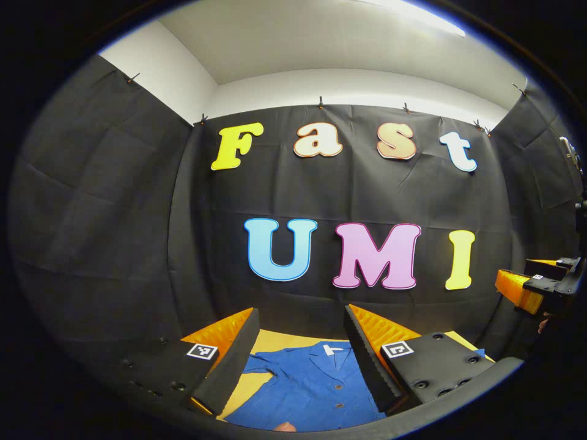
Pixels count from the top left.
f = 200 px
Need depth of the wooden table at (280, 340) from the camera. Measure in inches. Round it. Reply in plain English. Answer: The wooden table at (280, 340) appears at a camera distance of 29 inches.
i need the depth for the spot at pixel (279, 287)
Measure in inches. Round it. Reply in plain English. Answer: From the lens, the spot at pixel (279, 287) is about 33 inches away.
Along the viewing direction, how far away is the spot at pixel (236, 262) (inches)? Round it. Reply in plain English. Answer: The camera depth at the spot at pixel (236, 262) is 36 inches.
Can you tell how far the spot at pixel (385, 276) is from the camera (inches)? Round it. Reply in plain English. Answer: The spot at pixel (385, 276) has a depth from the camera of 28 inches.
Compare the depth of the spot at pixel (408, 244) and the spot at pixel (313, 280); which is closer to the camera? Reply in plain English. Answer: Of the spot at pixel (408, 244) and the spot at pixel (313, 280), the camera is closer to the spot at pixel (408, 244).
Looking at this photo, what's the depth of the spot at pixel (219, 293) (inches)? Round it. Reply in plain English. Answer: The range from the camera to the spot at pixel (219, 293) is 37 inches.
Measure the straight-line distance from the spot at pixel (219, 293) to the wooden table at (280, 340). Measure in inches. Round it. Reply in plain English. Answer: The direct distance between the spot at pixel (219, 293) and the wooden table at (280, 340) works out to 17 inches.
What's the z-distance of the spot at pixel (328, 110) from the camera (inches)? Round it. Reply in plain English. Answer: In camera coordinates, the spot at pixel (328, 110) has a depth of 38 inches.
